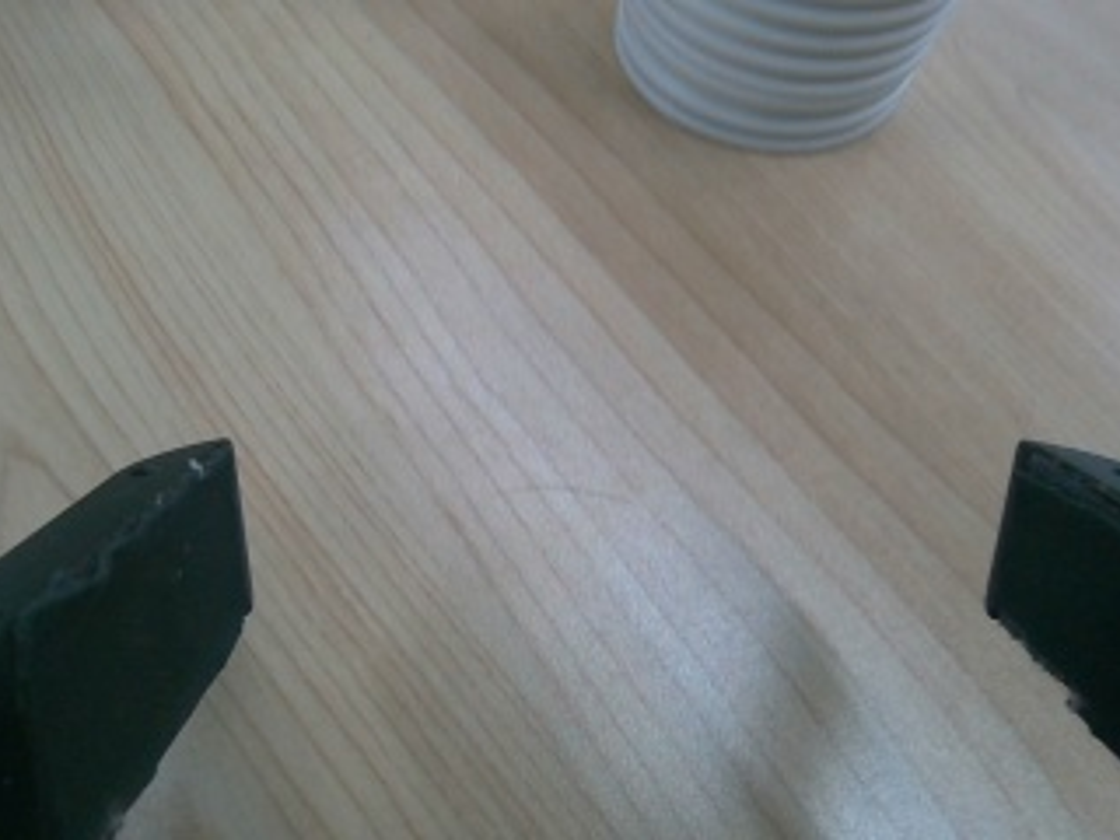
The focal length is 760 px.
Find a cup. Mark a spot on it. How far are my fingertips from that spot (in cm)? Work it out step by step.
Where the fingertips would meet: at (608, 463), depth ≈ 11.2 cm
Cup: at (778, 75), depth ≈ 15.6 cm
Ahead = object depth - fingertip depth = 15.6 - 11.2 = 4.4 cm
Right of the fingertips ≈ 3.9 cm
Down from the fingertips ≈ -7.7 cm
Total distance = √(ahead² + right² + down²) = √(4.4² + 3.9² + (-7.7)²) = 9.7 cm
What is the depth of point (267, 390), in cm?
13.9
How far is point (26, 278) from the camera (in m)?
0.148
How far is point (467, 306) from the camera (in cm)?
15.1
